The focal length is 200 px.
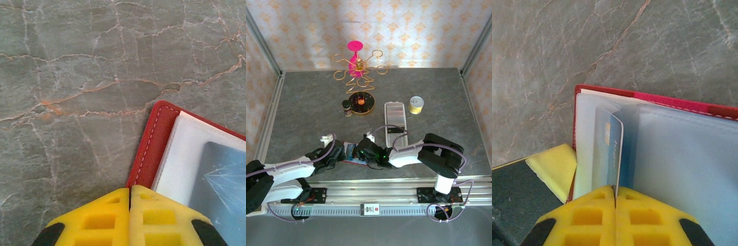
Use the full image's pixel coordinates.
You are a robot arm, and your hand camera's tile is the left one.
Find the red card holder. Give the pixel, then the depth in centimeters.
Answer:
(150, 144), 10.2 centimeters

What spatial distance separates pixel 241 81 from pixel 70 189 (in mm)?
122

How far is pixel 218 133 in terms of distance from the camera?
4.21 inches

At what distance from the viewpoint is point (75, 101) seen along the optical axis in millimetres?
96

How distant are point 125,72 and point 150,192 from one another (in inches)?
2.38

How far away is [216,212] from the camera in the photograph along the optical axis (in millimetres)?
100

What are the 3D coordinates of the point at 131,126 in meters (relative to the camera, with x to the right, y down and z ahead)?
(0.004, 0.002, 0.102)

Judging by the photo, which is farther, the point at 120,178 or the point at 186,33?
the point at 186,33

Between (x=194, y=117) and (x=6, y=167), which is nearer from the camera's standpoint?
(x=6, y=167)

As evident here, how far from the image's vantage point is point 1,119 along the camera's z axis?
3.40 inches

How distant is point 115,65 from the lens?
0.10m

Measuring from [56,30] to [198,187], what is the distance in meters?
0.10

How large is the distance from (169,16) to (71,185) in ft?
0.35

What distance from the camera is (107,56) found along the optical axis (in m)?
0.10

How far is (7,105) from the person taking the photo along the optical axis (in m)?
0.09

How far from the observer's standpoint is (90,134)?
0.10 meters

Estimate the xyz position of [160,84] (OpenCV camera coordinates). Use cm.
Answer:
(2.1, -2.1, 11.1)

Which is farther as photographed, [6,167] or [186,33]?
[186,33]
